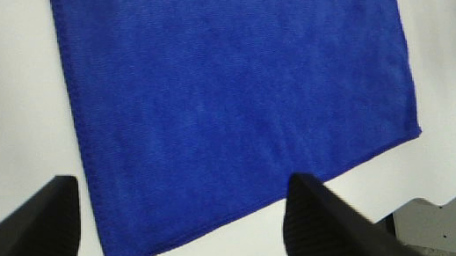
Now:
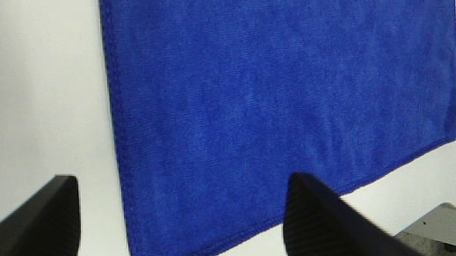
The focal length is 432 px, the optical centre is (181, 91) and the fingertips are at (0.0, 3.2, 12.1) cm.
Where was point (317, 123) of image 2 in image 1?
[269, 127]
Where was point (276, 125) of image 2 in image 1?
[228, 131]
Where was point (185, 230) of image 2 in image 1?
[150, 224]
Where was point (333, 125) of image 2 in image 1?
[285, 128]
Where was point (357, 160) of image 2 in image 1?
[314, 159]
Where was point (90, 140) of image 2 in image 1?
[58, 150]
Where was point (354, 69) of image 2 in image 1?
[300, 78]
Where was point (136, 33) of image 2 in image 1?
[91, 60]
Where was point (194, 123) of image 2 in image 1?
[150, 132]
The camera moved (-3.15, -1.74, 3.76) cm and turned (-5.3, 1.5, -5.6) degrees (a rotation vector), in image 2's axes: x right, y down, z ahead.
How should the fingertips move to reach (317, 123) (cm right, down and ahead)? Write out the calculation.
Same point in image 1: (269, 127)
Lens distortion: small
Without the rotation = (269, 127) rotated by (5.3, -1.5, 5.6) degrees = (255, 95)
Parallax in x = 255 - 317 = -62 px
Pixels from centre = 255 - 181 = 74 px
Depth = (focal length · move right - pixels from centre · move ahead) / parallax = (432 · (-3.15) - 74 · 3.76) / (-62) = (-1360.8 - 278.24) / (-62) = -1639.04 / (-62) = 26.4 cm
Right of the camera = (x - centre x) · depth / focal length = (317 - 181) · 26.4 / 432 = 8.3 cm
Down from the camera = (y - centre y) · depth / focal length = (123 - 91) · 26.4 / 432 = 2.0 cm
From the fingertips = (right, down, depth) - fingertips = (8.3, 2.0, 26.4) - (0.0, 3.2, 12.1) = (8.3, -1.2, 14.3) cm
Between the fingers? no
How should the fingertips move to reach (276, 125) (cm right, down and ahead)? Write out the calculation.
Same point in image 1: (228, 131)
Lens distortion: small
Without the rotation = (228, 131) rotated by (5.3, -1.5, 5.6) degrees = (214, 95)
Parallax in x = 214 - 276 = -62 px
Pixels from centre = 214 - 181 = 33 px
Depth = (focal length · move right - pixels from centre · move ahead) / parallax = (432 · (-3.15) - 33 · 3.76) / (-62) = (-1360.8 - 124.08) / (-62) = -1484.88 / (-62) = 23.9 cm
Right of the camera = (x - centre x) · depth / focal length = (276 - 181) · 23.9 / 432 = 5.3 cm
Down from the camera = (y - centre y) · depth / focal length = (125 - 91) · 23.9 / 432 = 1.9 cm
From the fingertips = (right, down, depth) - fingertips = (5.3, 1.9, 23.9) - (0.0, 3.2, 12.1) = (5.3, -1.3, 11.8) cm
Between the fingers? no
